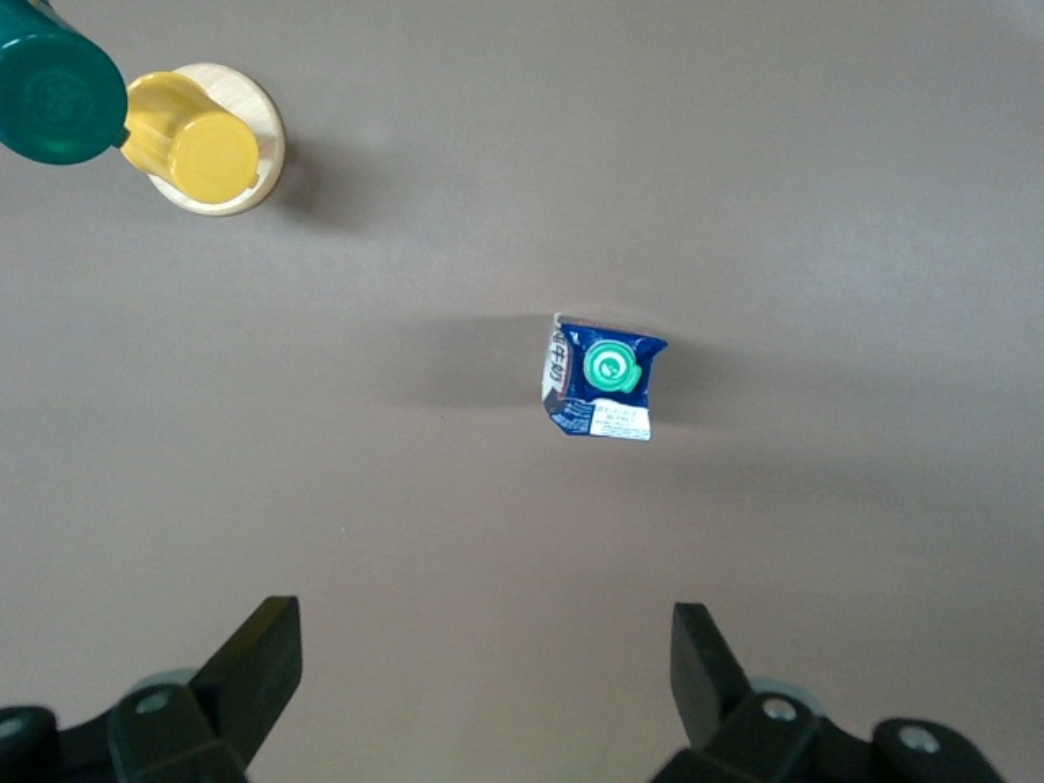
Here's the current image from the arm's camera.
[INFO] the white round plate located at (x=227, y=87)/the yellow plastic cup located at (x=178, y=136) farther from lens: white round plate
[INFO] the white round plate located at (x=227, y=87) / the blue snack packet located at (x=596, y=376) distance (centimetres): 42
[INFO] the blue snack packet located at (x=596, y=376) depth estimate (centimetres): 45
